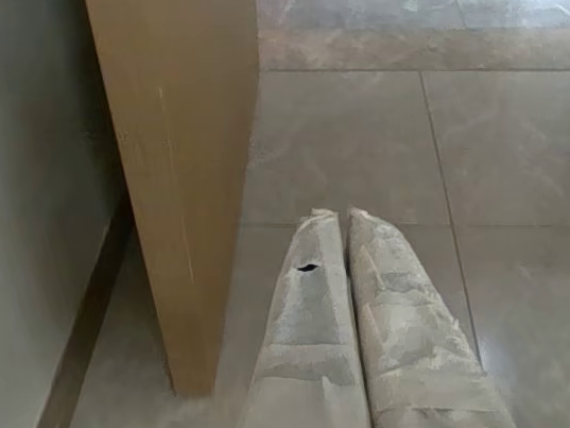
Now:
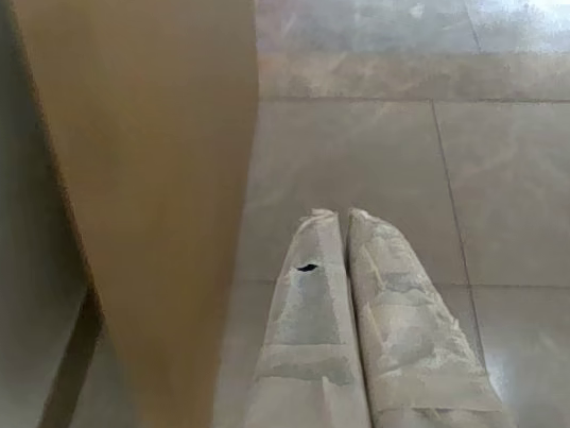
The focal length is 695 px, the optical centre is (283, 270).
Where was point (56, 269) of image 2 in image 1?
[83, 203]
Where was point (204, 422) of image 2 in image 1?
[216, 334]
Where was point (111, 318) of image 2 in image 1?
[142, 215]
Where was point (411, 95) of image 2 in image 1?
[401, 65]
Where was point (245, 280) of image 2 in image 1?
[250, 224]
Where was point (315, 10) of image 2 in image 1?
out of view
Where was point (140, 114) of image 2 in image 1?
[168, 34]
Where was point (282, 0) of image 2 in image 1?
out of view
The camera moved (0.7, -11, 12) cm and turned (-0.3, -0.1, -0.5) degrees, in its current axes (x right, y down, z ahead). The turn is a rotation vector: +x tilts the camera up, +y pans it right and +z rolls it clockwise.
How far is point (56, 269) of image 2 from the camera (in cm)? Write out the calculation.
Same point in image 1: (83, 203)
Lens distortion: small
With the camera's turn undone = (83, 203) rotated by (0.3, 0.1, 0.5) degrees = (85, 198)
Shift in y = 198 − 269 = -71 px
Pixels from centre = 198 − 270 = -72 px
Depth = (focal length × move down − pixels from centre × move ahead) ÷ shift = (695 × (-11) − (-72) × 12) ÷ (-71) = (-7645 − (-864)) ÷ (-71) = -6781 ÷ (-71) = 95.5 cm
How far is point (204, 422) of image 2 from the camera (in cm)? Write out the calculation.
Same point in image 1: (216, 334)
Lens distortion: small
With the camera's turn undone = (216, 334) rotated by (0.3, 0.1, 0.5) degrees = (217, 330)
Shift in y = 330 − 422 = -92 px
Pixels from centre = 330 − 270 = 60 px
Depth = (focal length × move down − pixels from centre × move ahead) ÷ shift = (695 × (-11) − 60 × 12) ÷ (-92) = (-7645 − 720) ÷ (-92) = -8365 ÷ (-92) = 90.9 cm
